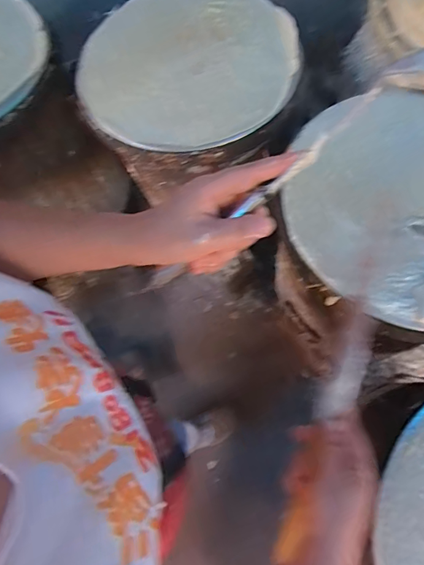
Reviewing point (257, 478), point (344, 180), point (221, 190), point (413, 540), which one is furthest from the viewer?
point (257, 478)

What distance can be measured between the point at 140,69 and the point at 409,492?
0.695 metres

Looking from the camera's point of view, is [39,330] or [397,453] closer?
[39,330]

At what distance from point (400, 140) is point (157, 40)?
44.9 cm

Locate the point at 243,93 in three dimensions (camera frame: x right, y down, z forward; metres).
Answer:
(0.051, -0.305, 0.586)

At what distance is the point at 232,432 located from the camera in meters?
1.288

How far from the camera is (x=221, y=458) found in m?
1.293

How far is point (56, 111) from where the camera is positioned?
69.0cm

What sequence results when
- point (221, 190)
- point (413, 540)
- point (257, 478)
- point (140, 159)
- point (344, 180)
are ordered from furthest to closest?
point (257, 478) > point (140, 159) > point (344, 180) > point (413, 540) > point (221, 190)

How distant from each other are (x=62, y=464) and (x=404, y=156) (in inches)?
21.44

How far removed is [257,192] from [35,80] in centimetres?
56.7

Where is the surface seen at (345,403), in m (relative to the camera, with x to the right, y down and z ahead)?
(0.151, 0.128, 0.468)

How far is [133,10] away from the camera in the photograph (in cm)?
65.5

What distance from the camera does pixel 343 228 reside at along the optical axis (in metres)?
0.521

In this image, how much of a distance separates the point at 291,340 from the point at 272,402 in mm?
189

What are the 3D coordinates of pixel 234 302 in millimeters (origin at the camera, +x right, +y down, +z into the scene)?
(83, 53, 1389)

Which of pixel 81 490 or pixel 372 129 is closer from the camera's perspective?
pixel 81 490

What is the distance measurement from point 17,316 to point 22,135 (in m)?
0.471

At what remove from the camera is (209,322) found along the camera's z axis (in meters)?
1.404

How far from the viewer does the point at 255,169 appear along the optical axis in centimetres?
28.1

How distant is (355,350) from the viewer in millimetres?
475

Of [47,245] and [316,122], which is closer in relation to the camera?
[47,245]

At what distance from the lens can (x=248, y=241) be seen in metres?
0.307
